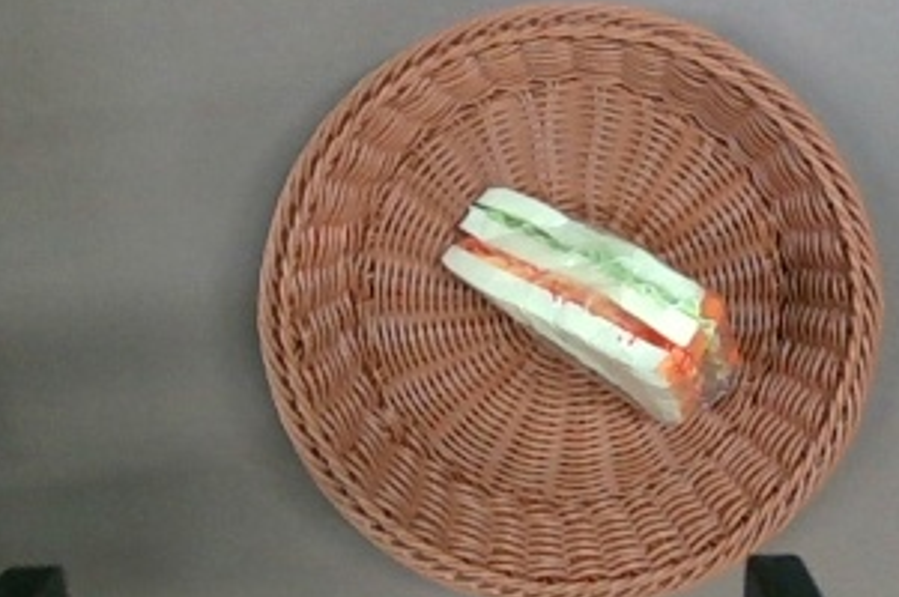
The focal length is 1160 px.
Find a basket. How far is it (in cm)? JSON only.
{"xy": [374, 410], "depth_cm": 58.9}
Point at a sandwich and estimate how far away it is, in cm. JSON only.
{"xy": [592, 302], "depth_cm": 50.5}
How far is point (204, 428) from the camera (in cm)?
60.8
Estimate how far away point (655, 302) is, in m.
0.49
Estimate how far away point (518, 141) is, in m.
0.58
